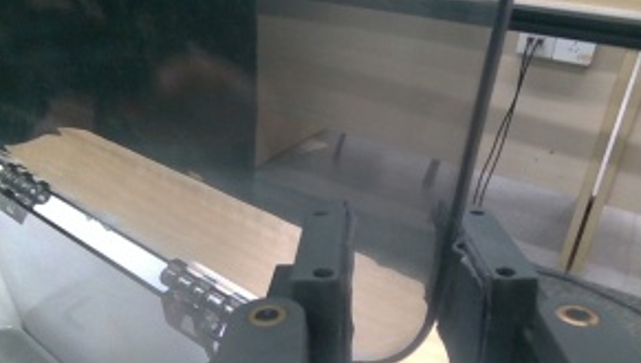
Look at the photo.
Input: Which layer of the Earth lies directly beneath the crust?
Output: The mantle
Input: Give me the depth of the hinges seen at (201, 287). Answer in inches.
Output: 5.1 in
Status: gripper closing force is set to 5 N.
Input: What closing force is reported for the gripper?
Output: 5 N
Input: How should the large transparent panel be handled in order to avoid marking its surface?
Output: Gently, by its edges
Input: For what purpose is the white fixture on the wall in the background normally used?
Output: Supplying electrical power
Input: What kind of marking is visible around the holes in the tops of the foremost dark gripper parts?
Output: Gold-coloured rings
